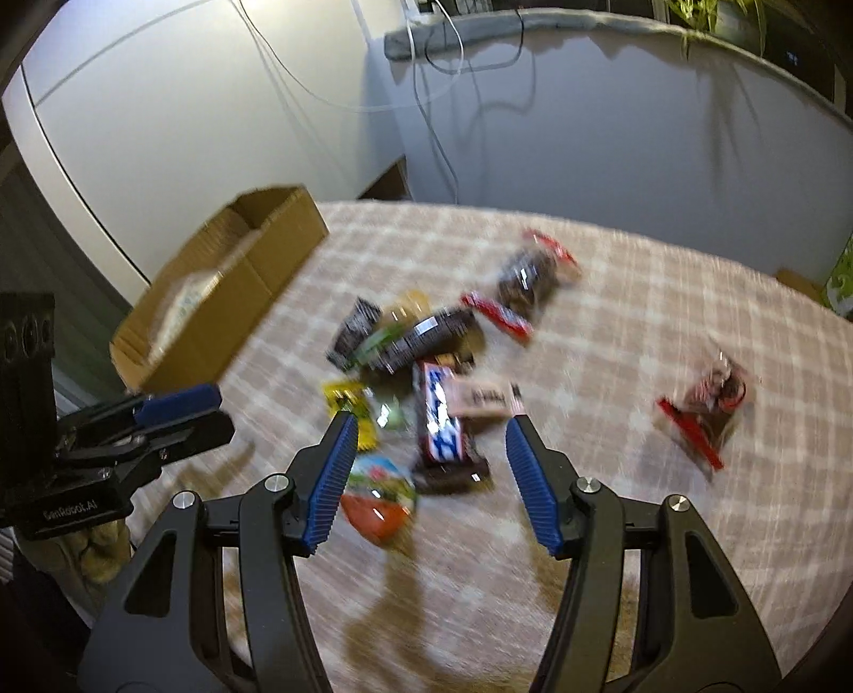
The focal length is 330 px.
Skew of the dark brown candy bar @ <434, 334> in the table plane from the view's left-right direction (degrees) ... 34 degrees
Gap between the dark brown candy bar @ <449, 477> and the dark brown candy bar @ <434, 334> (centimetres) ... 5.4 centimetres
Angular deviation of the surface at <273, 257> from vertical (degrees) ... 5 degrees
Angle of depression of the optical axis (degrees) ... 53 degrees
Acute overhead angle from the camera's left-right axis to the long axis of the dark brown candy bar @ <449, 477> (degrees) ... 1 degree
